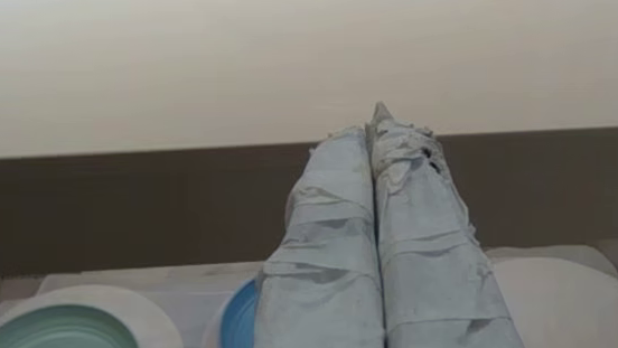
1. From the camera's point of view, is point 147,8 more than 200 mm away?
yes
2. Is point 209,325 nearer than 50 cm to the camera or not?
no
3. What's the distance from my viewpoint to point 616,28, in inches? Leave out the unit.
18.1
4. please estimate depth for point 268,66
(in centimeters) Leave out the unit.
42.6
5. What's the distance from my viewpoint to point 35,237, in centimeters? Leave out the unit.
39.8
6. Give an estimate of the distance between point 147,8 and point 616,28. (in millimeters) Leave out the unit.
305
